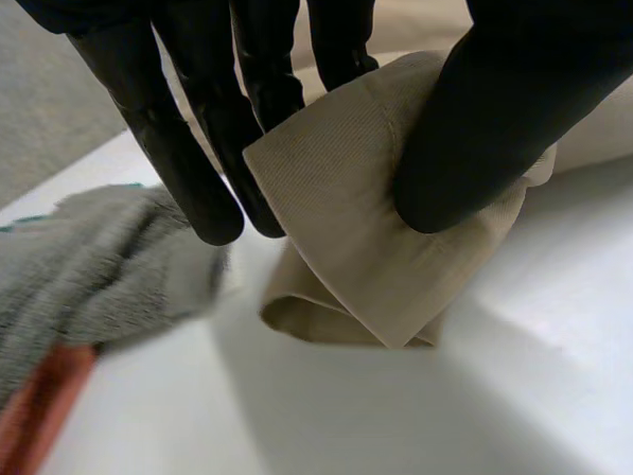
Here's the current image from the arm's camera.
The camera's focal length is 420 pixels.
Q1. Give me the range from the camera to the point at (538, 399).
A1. around 0.114 meters

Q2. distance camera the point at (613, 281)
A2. around 0.131 meters

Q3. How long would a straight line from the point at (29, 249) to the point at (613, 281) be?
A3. around 0.247 meters

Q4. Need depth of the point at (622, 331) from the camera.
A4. around 0.118 meters

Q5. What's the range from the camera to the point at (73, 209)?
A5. around 0.312 meters

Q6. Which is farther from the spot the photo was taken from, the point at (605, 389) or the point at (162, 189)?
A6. the point at (162, 189)

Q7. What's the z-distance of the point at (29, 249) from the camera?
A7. around 0.204 meters

